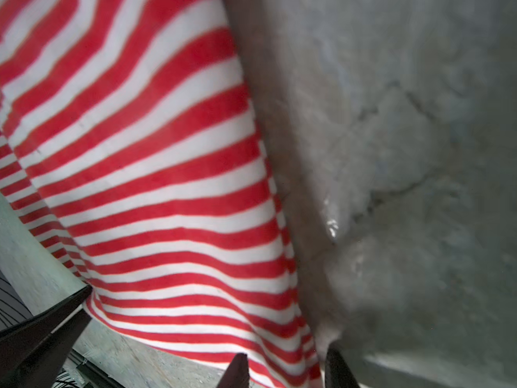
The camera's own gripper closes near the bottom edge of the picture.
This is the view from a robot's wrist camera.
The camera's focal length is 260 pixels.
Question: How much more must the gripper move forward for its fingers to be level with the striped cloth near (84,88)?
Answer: roughly 2.0 cm

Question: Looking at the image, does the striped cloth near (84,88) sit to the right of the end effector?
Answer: no

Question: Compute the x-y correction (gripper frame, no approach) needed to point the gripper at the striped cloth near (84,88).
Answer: 5.7 cm to the left, then 8.5 cm up

